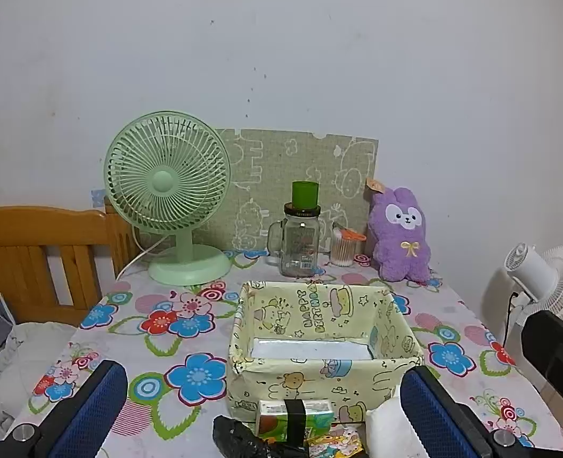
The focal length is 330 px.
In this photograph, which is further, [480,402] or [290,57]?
[290,57]

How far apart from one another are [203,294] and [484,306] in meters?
0.873

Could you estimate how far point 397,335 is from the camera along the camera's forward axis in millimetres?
354

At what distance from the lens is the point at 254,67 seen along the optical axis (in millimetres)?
665

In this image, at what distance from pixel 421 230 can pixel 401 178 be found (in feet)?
0.486

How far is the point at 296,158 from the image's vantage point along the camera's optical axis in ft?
2.420

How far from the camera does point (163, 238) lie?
2.537ft

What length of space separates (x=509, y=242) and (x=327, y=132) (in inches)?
25.72

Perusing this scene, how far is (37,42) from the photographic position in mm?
570

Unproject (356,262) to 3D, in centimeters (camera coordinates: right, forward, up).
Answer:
(17.5, 75.1, -7.6)

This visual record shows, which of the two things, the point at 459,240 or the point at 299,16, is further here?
the point at 459,240

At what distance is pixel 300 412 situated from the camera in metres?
0.270

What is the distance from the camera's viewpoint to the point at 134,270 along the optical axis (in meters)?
0.648

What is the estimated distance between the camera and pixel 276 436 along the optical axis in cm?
27.3

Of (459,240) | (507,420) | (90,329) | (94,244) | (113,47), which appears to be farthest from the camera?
(459,240)

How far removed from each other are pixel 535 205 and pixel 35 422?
4.115 feet

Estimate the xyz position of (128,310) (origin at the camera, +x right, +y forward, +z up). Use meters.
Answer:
(-0.262, 0.506, -0.135)

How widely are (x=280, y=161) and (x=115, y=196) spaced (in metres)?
0.372

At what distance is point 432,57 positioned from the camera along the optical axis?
0.669 m

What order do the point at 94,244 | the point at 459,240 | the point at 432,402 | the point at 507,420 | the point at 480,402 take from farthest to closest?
the point at 459,240
the point at 94,244
the point at 480,402
the point at 507,420
the point at 432,402

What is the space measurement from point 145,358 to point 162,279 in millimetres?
236

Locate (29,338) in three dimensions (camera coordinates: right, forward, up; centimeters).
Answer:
(-55.3, 53.2, -22.2)

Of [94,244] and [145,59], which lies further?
[94,244]
